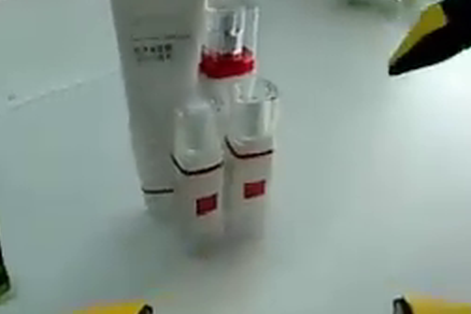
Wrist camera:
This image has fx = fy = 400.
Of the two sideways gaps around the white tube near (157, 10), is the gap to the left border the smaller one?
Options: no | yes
yes
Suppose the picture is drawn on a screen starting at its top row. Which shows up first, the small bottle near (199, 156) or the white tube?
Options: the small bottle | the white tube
the white tube
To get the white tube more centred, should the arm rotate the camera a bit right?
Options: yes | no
no
